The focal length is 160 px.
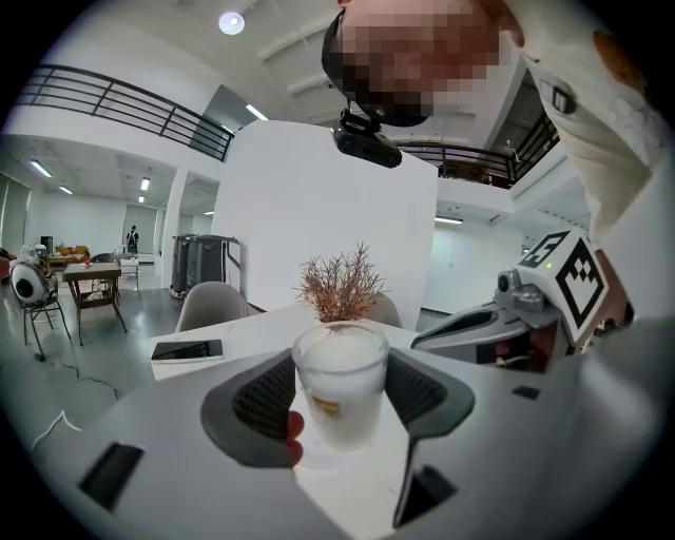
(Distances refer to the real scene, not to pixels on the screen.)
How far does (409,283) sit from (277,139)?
9.382ft

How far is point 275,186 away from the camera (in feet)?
6.673

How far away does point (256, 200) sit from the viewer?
220.0 cm

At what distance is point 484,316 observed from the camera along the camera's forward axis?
4.80 inches

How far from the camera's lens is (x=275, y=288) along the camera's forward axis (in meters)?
2.049

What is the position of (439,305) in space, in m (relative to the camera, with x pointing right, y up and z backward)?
(2.557, -0.904, -3.650)

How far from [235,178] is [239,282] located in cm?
202.8

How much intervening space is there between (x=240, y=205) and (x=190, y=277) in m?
1.448

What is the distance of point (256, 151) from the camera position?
89.45 inches

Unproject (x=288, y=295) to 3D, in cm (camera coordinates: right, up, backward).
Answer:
(-64.9, -32.8, -196.2)

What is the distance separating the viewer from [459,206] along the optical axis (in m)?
2.612

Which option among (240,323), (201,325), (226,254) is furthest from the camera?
(226,254)

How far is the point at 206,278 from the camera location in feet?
5.523

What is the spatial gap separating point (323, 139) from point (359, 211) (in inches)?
46.49

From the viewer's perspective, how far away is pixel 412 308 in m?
1.391

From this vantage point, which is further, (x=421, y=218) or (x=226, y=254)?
(x=226, y=254)

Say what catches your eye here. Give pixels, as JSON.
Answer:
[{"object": "dark phone", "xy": [187, 349]}, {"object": "frosted white glass", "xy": [340, 385]}]

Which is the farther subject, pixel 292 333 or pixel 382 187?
pixel 382 187
